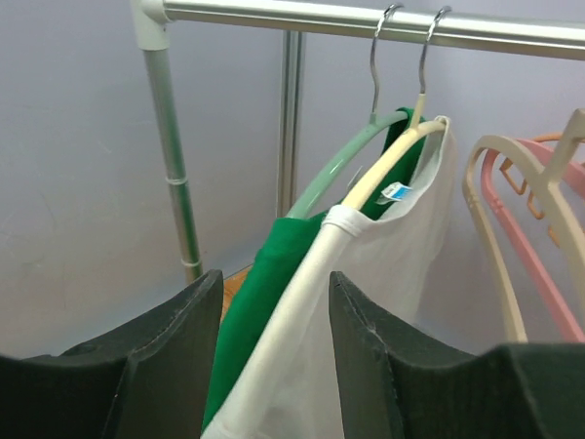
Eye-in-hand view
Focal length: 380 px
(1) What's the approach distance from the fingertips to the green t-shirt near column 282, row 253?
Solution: about 49 millimetres
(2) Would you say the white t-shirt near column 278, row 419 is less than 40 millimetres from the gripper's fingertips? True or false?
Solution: false
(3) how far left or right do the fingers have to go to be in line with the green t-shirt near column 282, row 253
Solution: right by 1 millimetre
